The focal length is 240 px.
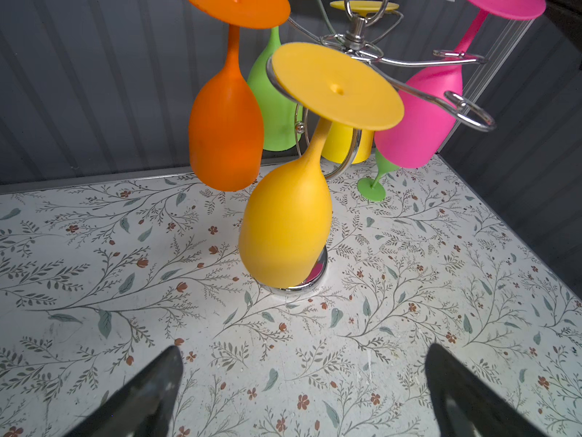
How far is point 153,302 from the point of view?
368mm

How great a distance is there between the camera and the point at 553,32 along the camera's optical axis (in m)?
0.536

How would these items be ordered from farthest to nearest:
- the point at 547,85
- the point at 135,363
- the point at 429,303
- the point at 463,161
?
1. the point at 463,161
2. the point at 547,85
3. the point at 429,303
4. the point at 135,363

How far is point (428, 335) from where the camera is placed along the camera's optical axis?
408mm

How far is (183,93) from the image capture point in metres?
0.454

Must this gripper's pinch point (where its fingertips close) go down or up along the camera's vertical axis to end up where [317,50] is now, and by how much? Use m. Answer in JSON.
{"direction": "up", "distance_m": 0.145}

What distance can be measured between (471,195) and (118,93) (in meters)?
0.847

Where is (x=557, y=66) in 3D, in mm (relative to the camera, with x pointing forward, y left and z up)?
(538, -620, 332)

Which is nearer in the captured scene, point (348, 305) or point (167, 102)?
point (348, 305)

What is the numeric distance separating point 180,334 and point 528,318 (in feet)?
2.083

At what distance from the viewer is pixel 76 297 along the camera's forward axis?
355mm

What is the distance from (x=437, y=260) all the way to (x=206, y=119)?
1.672 ft

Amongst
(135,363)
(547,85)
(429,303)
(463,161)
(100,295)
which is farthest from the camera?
(463,161)

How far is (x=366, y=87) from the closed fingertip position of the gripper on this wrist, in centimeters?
13.3

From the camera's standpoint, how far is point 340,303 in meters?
0.415

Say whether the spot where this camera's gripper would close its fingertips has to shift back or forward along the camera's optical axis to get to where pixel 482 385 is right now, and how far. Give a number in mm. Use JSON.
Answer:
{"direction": "back", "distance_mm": 25}

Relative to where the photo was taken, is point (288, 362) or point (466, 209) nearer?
point (288, 362)

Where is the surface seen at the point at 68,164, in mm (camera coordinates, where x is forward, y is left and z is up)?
(475, 410, 94)

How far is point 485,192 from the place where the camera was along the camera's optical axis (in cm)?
72.7

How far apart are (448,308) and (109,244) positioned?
1.966ft

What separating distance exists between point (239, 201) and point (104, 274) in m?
0.242

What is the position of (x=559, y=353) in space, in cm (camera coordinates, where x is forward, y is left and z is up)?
(42.8, -49.9, -23.3)

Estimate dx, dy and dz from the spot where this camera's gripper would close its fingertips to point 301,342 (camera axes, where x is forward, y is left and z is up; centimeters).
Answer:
(27.5, -1.3, -12.3)

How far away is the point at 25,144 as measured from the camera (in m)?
0.427

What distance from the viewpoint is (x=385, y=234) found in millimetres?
525

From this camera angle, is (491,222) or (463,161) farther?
(463,161)

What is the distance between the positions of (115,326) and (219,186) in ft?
0.792
